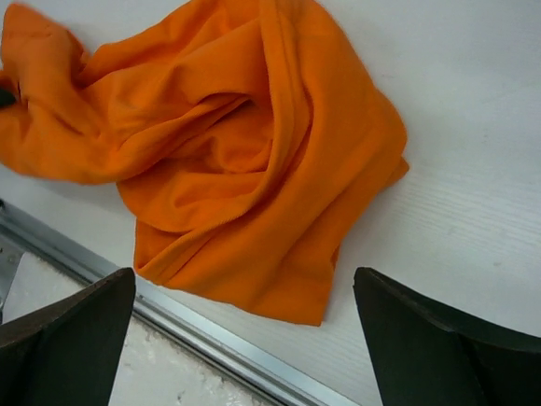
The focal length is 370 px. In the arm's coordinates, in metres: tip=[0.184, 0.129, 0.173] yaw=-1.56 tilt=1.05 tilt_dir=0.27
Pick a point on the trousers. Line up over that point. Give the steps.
Trousers: at (242, 161)
Where the gripper would land: (329, 274)
Error right in the picture ≈ -0.074 m
Error up in the picture ≈ 0.106 m
Picture right, in the arm's axes = (cos(yaw), sin(yaw)) = (cos(-1.56), sin(-1.56)) = (0.011, -1.000)
Picture up, in the arm's axes = (-sin(yaw), cos(yaw)) = (1.000, 0.011)
Move = error right · picture right + error up · picture up = -0.074 · (0.011, -1.000) + 0.106 · (1.000, 0.011) = (0.105, 0.075) m
Target = tip + move = (0.184, 0.129) + (0.105, 0.075) = (0.289, 0.204) m
Length of the move = √(0.105² + 0.075²) = 0.129 m
Lined up already (within 0.02 m)? 0.129 ≥ 0.02, so no
